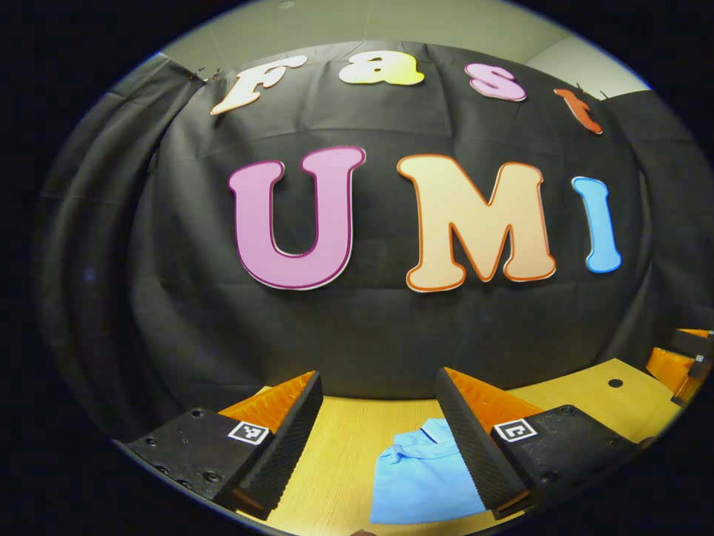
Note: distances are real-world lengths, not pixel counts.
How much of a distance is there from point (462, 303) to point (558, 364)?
0.351m

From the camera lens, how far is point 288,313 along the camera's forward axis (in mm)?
459

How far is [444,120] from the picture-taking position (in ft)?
1.371

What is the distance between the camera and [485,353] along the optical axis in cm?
40.9

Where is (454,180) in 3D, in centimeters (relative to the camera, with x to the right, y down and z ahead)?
(17.9, -18.9, 39.3)

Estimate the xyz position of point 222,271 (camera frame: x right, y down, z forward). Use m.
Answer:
(-0.299, 0.007, 0.469)

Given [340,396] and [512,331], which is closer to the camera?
[512,331]

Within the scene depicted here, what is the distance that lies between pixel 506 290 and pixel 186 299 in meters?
0.729

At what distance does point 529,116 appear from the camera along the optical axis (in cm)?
38.5

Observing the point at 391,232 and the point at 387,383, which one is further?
the point at 387,383

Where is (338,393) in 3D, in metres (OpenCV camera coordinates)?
(-0.050, 0.332, 0.486)

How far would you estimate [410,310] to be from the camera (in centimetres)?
42.0

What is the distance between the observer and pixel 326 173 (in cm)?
39.9

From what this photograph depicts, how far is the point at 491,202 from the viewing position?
38.0cm

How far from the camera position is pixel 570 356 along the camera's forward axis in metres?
0.369

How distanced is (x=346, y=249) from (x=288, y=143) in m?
0.305

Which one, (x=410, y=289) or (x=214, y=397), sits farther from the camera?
(x=214, y=397)

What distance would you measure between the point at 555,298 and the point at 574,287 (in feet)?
0.212

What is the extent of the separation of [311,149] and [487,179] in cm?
36.2

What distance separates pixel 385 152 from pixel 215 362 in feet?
2.263

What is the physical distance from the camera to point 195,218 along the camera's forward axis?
469 mm
